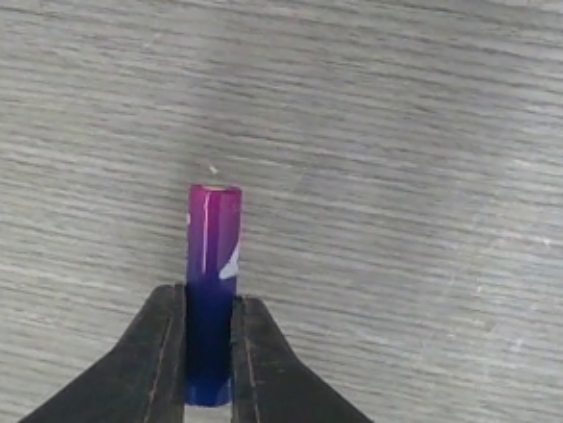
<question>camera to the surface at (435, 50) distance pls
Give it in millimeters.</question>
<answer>177 millimeters</answer>
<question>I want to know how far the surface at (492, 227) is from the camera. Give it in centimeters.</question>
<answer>18.2 centimeters</answer>
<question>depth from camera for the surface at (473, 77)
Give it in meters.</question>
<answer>0.178 meters</answer>
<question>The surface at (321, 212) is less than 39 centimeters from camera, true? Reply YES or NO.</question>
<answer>YES</answer>
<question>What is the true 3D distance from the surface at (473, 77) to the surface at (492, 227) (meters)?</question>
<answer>0.035 meters</answer>
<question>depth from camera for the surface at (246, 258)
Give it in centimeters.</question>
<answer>18.3 centimeters</answer>
